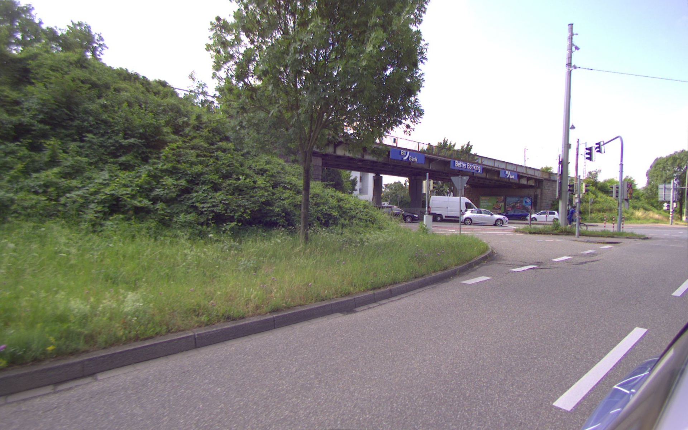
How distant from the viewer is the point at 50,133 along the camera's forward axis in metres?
11.5

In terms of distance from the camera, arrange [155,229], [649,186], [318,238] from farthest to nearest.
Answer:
[649,186] → [318,238] → [155,229]

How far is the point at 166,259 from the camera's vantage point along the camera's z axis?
7067mm

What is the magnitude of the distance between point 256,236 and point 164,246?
264 cm

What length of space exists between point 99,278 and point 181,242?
3140 millimetres

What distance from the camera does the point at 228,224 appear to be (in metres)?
10.9

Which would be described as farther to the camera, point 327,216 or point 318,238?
point 327,216

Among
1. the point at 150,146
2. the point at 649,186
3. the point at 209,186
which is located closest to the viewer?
the point at 209,186

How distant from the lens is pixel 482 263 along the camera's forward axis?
10177 mm

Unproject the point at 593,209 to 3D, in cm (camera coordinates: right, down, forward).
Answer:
(3839, -18, 5367)

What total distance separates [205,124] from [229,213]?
8.04 feet

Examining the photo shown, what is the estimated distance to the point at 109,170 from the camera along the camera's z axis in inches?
399

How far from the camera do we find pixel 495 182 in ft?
186

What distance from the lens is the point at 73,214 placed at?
829 cm

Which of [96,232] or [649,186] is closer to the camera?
[96,232]

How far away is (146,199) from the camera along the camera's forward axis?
10.5m

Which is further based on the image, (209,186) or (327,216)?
(327,216)

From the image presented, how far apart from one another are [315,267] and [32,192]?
737cm

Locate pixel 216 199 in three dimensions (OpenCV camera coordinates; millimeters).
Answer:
(-3595, -324, 10457)

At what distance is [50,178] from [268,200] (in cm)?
600

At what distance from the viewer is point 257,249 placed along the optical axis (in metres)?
8.77

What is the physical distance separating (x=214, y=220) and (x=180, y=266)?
3602mm

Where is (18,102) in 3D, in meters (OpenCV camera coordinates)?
(-10.10, -3.30, 11.21)
